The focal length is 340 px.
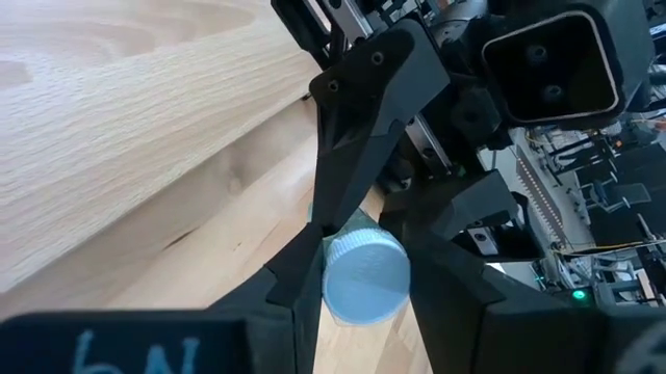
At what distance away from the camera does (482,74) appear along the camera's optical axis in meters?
0.151

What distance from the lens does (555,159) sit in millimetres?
4718

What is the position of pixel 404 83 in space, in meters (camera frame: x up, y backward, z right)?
(0.039, -0.127, 0.027)

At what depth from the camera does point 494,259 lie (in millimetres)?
189

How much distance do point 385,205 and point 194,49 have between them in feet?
0.773

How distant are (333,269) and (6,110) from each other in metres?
0.214

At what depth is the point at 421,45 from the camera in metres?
0.125

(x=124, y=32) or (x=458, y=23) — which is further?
(x=124, y=32)

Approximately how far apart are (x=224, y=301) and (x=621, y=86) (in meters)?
0.155

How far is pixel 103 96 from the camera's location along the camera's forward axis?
0.224 metres

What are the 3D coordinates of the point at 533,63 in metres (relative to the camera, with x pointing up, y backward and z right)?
(0.051, -0.138, 0.083)

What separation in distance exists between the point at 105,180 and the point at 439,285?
0.691 ft

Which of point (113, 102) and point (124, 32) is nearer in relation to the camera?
point (113, 102)

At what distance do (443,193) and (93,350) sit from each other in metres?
0.140

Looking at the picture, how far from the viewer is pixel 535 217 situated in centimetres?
17.5

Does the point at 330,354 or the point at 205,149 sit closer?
the point at 205,149

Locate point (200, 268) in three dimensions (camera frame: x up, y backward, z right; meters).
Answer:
(-0.067, -0.272, -0.108)

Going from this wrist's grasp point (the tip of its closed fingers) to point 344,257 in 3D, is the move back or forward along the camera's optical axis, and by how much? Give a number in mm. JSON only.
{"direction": "back", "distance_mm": 19}

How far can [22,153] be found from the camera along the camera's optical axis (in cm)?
18.1

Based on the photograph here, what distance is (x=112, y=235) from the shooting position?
23.7 centimetres

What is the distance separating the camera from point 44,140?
191 millimetres

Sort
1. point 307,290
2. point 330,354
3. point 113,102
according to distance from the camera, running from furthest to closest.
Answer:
point 330,354 > point 113,102 > point 307,290

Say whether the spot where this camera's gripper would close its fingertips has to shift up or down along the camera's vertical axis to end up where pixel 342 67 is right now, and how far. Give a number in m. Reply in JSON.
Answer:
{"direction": "up", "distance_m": 0.069}

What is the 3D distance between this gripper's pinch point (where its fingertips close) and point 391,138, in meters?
0.040

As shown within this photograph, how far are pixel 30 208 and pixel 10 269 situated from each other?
0.032 m

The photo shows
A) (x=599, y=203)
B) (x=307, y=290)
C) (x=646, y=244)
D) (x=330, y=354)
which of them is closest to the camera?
(x=307, y=290)

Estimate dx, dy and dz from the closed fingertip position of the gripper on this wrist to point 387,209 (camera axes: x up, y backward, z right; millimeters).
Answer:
(7, -55, 16)
